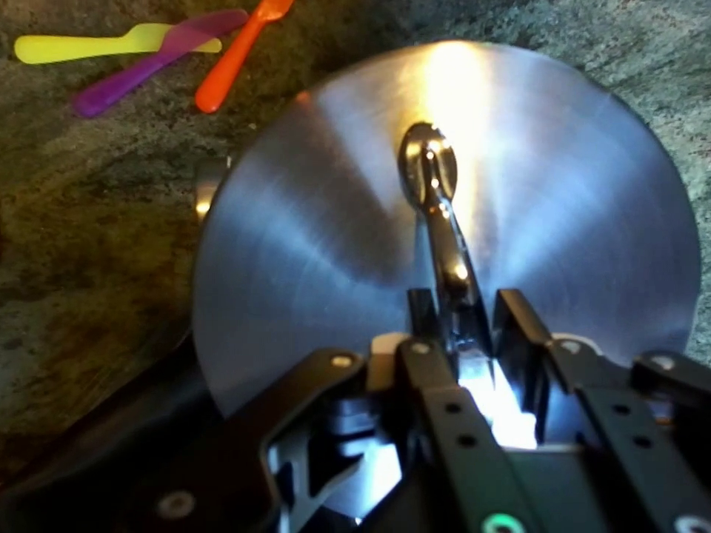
Question: Give me the range from the camera to point (440,265). Tell me briefly.
Answer: 16.4 centimeters, roughly.

Question: Which is farther from the spot the photo was taken from, point (175,200) or point (444,297)? Answer in a sentence.
Answer: It's point (175,200).

Question: How far is point (494,201) from where the picture was taken? Tell me briefly.
Answer: 17.9 centimeters or so.

Question: For this photo, is point (128,184) or point (194,511) closer to the camera? Answer in a sentence.
Answer: Point (194,511) is in front.

Question: How much distance separates the camera from point (451,34)? Answer in a sentence.
Answer: It's roughly 47.9 centimeters from the lens.

